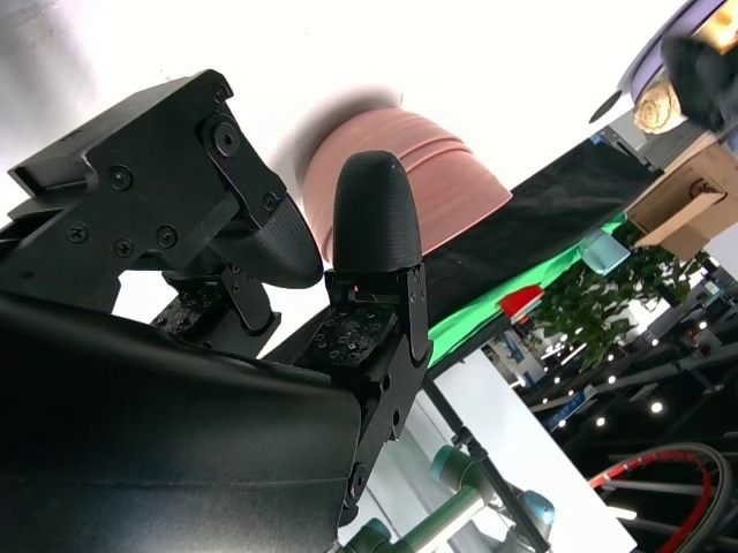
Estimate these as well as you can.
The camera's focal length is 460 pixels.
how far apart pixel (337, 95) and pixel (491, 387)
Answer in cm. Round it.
roughly 184 centimeters
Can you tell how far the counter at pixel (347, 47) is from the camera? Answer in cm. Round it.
roughly 25 centimeters
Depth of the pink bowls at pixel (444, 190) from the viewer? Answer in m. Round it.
roughly 0.28 meters
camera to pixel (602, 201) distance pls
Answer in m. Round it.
roughly 1.04 meters
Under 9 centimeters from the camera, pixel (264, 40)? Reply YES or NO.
NO
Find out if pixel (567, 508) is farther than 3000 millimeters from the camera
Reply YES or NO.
NO
